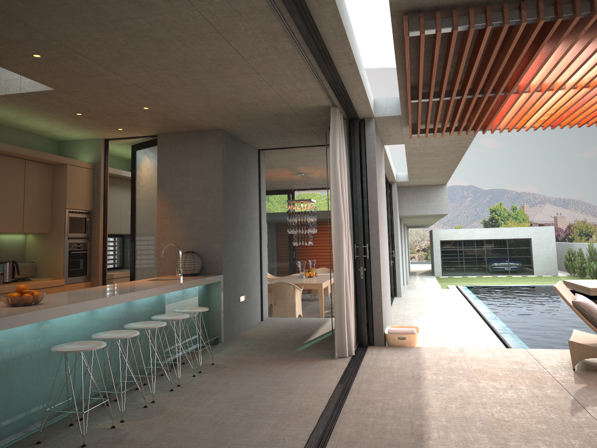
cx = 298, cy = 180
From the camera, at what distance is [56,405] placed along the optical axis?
3713 mm

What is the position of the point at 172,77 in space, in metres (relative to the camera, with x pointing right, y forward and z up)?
(-1.23, 5.03, 1.00)

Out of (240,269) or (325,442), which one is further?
(240,269)

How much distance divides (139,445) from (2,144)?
13.6ft

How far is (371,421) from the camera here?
12.7 ft

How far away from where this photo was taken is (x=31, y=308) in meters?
3.74

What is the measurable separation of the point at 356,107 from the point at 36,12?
376 cm

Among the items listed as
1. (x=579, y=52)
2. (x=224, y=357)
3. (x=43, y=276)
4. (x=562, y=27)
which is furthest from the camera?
(x=43, y=276)

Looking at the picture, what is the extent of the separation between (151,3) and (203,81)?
172 centimetres

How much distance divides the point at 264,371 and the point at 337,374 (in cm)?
76

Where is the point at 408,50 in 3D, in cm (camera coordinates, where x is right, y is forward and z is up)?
(84, 392, 99)

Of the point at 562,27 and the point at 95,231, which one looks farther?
the point at 95,231

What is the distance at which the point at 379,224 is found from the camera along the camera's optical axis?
268 inches

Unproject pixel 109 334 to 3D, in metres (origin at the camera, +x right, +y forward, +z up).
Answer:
(-1.57, 4.27, -1.27)

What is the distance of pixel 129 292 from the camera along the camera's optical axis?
4.82m

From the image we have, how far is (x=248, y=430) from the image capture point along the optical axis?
370 cm

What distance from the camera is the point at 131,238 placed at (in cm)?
814

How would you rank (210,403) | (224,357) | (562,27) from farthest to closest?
1. (224,357)
2. (210,403)
3. (562,27)

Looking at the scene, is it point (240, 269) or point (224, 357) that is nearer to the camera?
point (224, 357)

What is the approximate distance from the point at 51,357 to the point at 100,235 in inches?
150

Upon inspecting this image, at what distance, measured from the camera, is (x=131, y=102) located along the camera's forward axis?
5859mm

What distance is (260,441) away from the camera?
3.49m

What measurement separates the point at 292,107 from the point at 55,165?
11.5 ft
